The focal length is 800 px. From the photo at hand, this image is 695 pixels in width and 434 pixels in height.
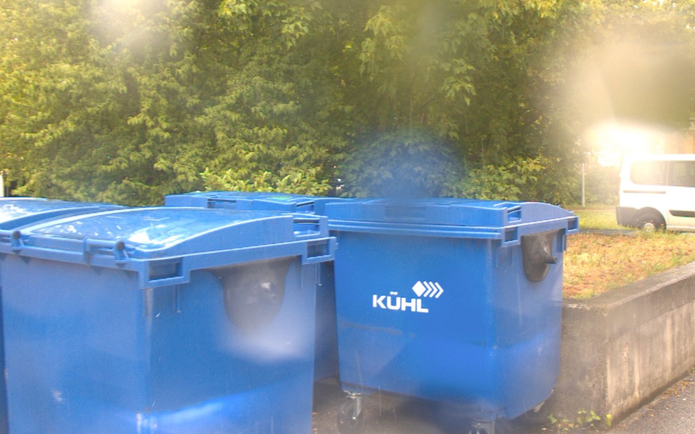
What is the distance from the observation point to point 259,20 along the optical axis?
773cm

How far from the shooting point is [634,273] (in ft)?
19.8

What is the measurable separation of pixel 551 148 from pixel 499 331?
5.91 meters

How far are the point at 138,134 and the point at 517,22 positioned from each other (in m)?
4.64

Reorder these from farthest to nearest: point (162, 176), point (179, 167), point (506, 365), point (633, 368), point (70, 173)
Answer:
point (162, 176) → point (70, 173) → point (179, 167) → point (633, 368) → point (506, 365)

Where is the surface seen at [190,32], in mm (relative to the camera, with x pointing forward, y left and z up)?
(8141, 1595, 1795)

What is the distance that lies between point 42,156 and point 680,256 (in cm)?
730

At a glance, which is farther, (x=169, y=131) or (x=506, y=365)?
(x=169, y=131)

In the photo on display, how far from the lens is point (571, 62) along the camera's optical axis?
9.38 meters

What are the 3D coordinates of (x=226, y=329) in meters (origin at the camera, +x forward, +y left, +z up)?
(3.02, 0.45, -0.40)

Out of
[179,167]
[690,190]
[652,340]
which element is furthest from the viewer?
[690,190]

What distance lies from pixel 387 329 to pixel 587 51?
6.33m

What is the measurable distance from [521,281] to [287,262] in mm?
1426

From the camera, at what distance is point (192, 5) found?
8209 millimetres

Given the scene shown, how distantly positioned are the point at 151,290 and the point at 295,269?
0.62 m

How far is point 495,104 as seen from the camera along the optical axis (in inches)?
402

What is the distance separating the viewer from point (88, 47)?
8.80m

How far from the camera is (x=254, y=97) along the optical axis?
843 centimetres

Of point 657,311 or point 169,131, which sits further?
point 169,131

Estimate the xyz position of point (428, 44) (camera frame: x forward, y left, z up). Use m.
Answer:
(7.81, -0.80, 1.63)

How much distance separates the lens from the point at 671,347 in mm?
5411

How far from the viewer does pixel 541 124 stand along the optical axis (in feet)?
32.4
